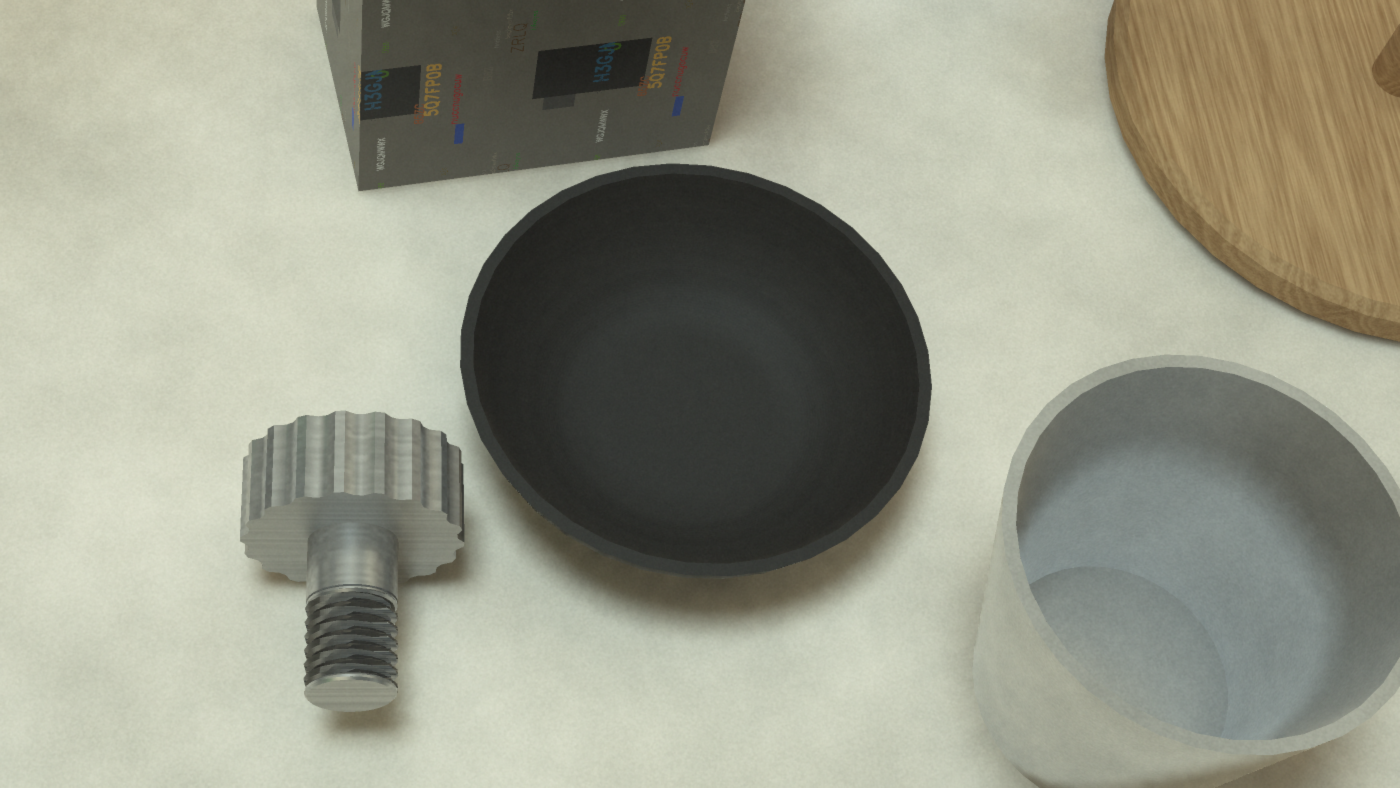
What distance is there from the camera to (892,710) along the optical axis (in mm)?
501

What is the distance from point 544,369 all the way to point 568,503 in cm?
3.8

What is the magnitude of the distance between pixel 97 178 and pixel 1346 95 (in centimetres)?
32.8

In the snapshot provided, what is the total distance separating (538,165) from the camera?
1.831ft

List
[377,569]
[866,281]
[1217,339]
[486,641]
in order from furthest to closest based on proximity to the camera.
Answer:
[1217,339] → [866,281] → [486,641] → [377,569]

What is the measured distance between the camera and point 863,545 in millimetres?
520

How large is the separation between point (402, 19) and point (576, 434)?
0.342 ft

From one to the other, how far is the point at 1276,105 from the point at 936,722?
0.662 ft

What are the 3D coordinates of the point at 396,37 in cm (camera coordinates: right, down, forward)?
(-6.9, -8.1, 49.8)

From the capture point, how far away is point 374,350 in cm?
52.7

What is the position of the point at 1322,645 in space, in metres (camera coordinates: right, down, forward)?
(0.135, 0.055, 0.476)

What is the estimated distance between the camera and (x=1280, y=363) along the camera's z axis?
564mm

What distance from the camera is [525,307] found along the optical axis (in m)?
0.521

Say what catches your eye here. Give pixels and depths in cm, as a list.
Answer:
- bolt (352, 536): 46.5 cm

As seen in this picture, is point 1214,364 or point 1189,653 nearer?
point 1214,364

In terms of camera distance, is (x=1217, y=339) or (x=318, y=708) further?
(x=1217, y=339)

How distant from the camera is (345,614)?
0.459 meters

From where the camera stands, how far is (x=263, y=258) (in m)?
0.535
